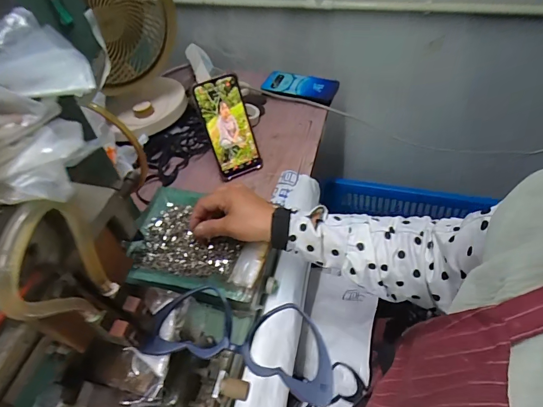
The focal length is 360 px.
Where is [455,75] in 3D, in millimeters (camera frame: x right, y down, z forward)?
(488, -339, 962)

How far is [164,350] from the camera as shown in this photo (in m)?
0.276

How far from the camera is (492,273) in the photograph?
0.256m

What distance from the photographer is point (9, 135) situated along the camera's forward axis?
0.474 ft

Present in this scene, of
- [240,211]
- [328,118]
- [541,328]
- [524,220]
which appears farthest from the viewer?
[328,118]

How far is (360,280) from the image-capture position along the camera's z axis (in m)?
0.426

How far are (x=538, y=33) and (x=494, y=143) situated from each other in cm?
31.1

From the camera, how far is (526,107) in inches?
42.89

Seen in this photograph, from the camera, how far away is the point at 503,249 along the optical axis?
10.18 inches

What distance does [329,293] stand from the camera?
672 mm

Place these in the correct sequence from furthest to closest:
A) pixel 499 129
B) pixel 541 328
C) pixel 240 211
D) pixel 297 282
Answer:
pixel 499 129
pixel 297 282
pixel 240 211
pixel 541 328

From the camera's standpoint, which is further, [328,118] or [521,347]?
[328,118]

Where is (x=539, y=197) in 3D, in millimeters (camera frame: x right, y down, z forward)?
(200, -5, 271)

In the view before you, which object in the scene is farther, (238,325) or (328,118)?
(328,118)

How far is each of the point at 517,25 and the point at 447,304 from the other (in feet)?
3.076

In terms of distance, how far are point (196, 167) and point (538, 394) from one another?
23.88 inches

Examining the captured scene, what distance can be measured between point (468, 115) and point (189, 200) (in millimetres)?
906

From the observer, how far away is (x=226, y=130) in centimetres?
61.5

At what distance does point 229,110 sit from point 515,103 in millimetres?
936

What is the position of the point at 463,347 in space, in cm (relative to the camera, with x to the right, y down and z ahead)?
(13.3, 10.0, 25.1)

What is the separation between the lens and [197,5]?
958 mm

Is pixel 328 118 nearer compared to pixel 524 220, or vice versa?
pixel 524 220

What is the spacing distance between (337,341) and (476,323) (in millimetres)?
319
